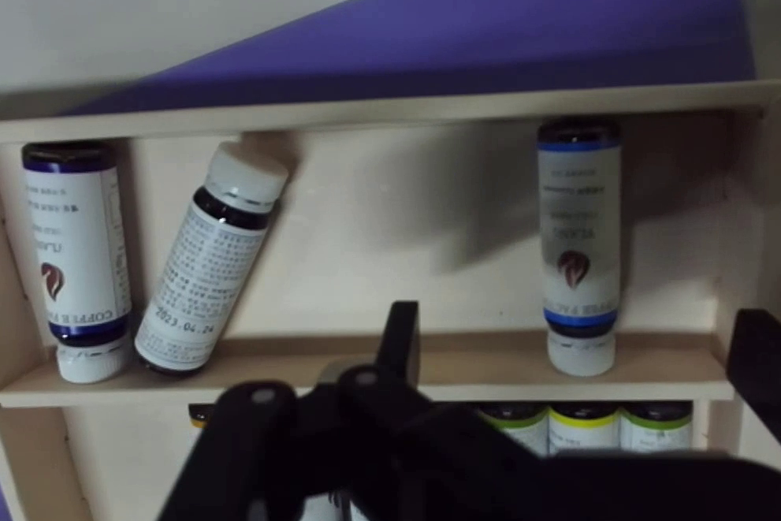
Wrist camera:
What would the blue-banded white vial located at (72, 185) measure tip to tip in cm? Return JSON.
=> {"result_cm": 6.5}
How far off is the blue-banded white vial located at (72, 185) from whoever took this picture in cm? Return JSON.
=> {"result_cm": 17.2}
